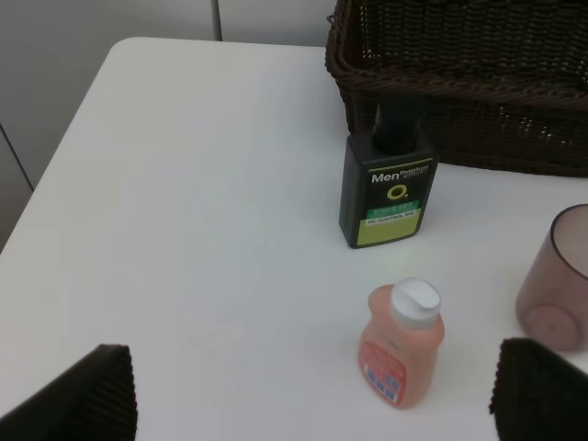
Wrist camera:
if the hand moves 30 centimeters straight ahead, does it still fall short of the pink white-capped bottle located at column 401, row 349 no
if the hand moves 20 centimeters straight ahead, does it still fall short of the dark green bottle located at column 388, row 188 yes
State the lateral offset of the pink white-capped bottle located at column 401, row 349 with respect to the gripper tips. It comes to 6.8 centimeters to the right.
Is the dark green bottle located at column 388, row 188 left or right of the gripper, and by how much? 7.4 centimeters to the right or so.
